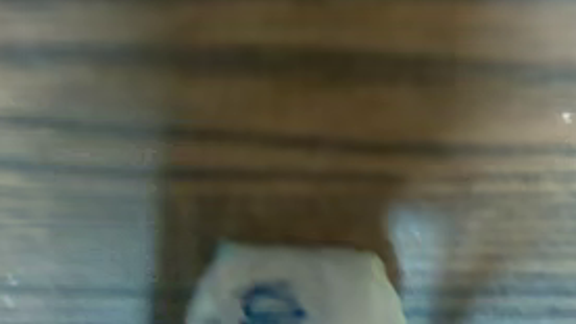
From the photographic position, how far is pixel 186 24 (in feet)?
0.263

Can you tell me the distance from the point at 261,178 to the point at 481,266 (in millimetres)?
32

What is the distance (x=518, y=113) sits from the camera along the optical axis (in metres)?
0.081

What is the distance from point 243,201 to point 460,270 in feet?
0.102

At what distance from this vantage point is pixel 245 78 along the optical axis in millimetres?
82

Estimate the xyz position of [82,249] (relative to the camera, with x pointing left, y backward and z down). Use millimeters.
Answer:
(28, -95, 12)

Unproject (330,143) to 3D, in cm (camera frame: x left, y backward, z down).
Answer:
(-0.5, -8.5, -0.2)

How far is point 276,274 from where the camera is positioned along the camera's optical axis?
3.41 inches

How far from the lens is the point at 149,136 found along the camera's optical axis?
0.086 m

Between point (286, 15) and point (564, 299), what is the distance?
0.055 meters

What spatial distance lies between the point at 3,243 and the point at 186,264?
0.084 feet

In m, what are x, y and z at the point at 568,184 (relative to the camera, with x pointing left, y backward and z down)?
(-0.036, -0.085, 0.003)

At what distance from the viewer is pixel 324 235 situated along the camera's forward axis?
0.298 ft

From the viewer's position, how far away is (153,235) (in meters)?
0.093

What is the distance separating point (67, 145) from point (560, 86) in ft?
0.201

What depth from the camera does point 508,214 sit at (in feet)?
0.287

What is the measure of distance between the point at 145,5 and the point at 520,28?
0.141 feet

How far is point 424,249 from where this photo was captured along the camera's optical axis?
0.091 m
